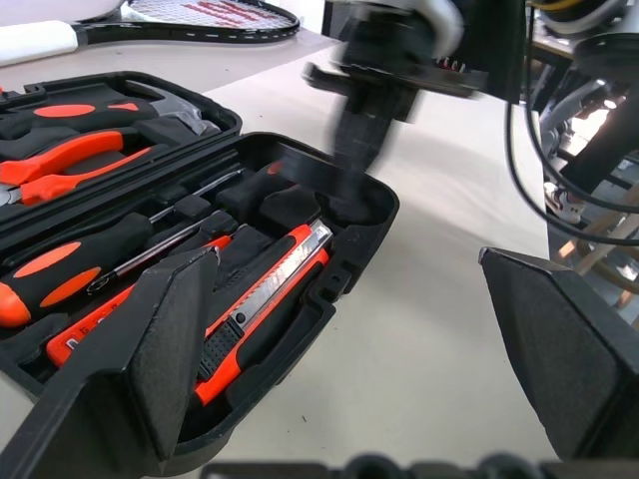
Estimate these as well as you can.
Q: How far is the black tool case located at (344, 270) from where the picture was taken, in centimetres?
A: around 22.5 cm
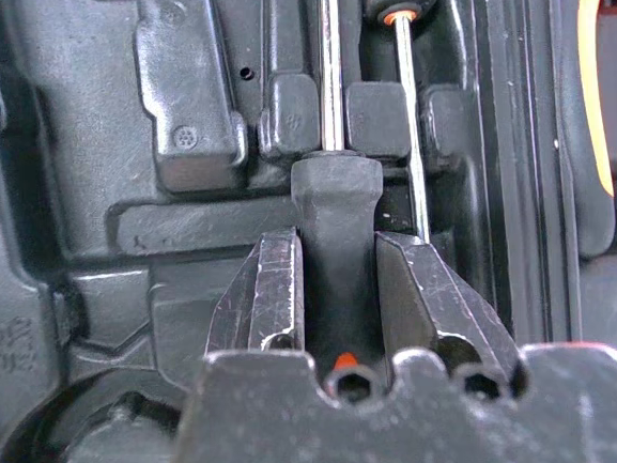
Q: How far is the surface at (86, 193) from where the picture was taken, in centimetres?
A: around 10.5 cm
